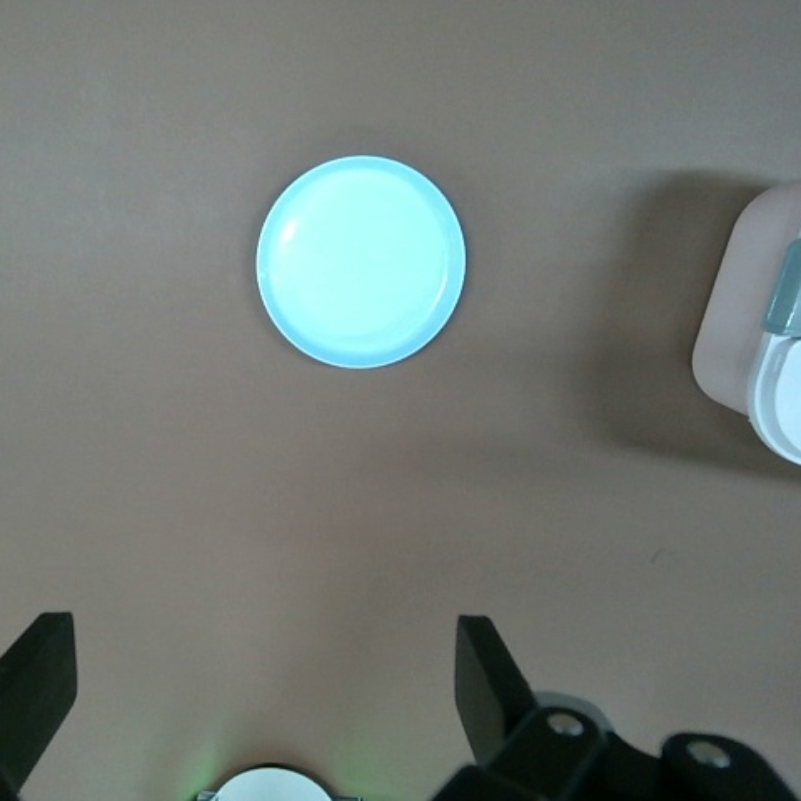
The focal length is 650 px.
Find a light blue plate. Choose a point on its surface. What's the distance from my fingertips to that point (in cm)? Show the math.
Where the fingertips would meet: pixel (265, 652), depth: about 16.4 cm
Light blue plate: pixel (361, 259), depth: about 58.9 cm
Forward = object depth - fingertip depth = 58.9 - 16.4 = 42.5 cm
Right of the fingertips: about 6.1 cm
Down from the fingertips: about -19.7 cm
Distance = sqrt(forward^2 + right^2 + down^2) = sqrt(42.5^2 + 6.1^2 + (-19.7)^2) = 47.2 cm
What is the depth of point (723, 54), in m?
0.543
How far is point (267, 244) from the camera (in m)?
0.582
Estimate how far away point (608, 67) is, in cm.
55.0
